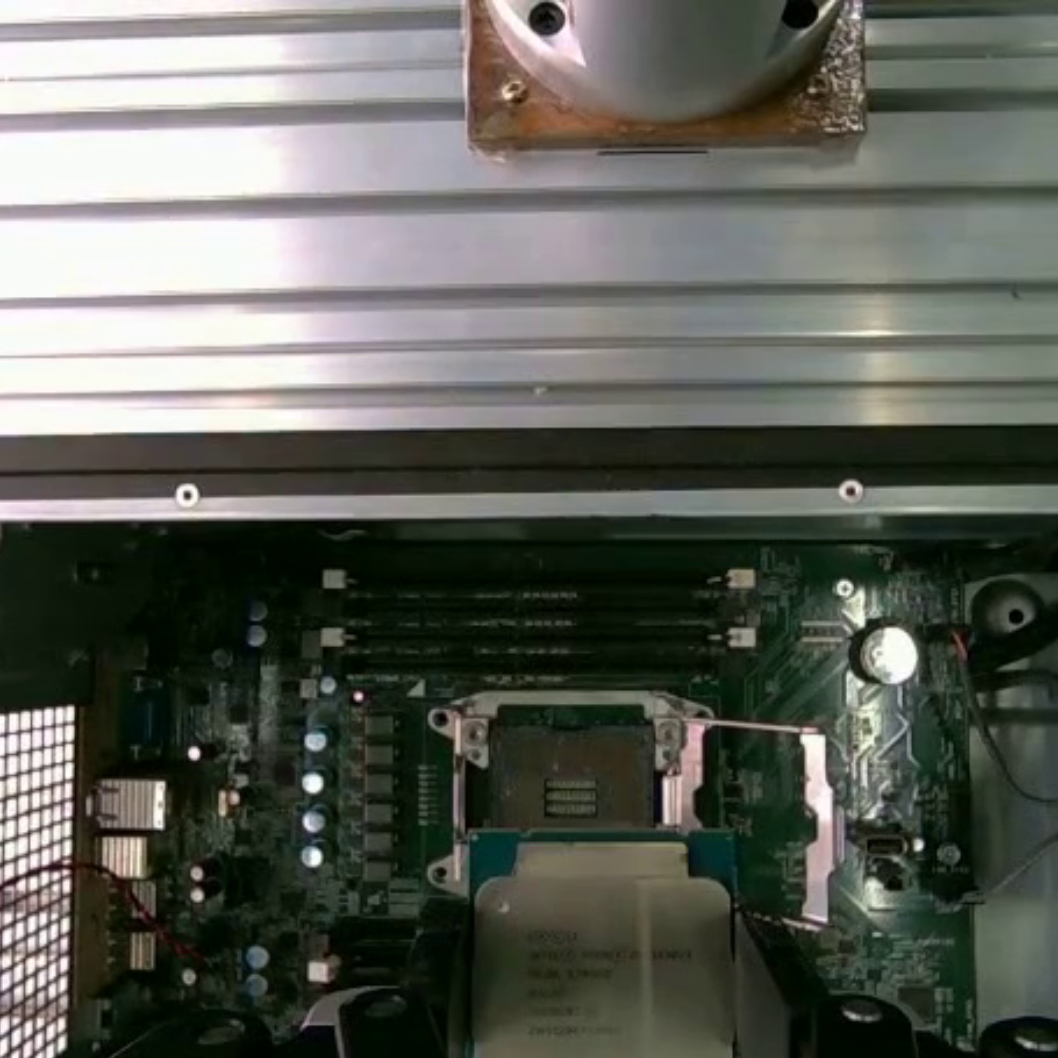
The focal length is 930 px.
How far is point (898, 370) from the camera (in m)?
0.36
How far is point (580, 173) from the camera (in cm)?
37.3
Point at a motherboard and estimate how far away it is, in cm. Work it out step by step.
Position in the image: (340, 708)
Edges: (99, 779), (968, 794)
Apparent span = √((968 - 99)² + (794 - 779)²) = 869 px
Actual span ≈ 30.3 cm
Depth = focal length · actual span / apparent span = 930 · 30.3 / 869 = 32.4 cm
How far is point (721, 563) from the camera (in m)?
0.33
